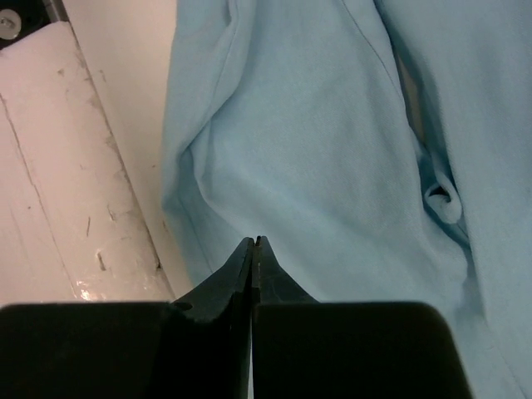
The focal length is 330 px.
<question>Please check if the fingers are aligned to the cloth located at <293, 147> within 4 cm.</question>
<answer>no</answer>
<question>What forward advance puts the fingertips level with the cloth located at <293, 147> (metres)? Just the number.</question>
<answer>0.134</answer>
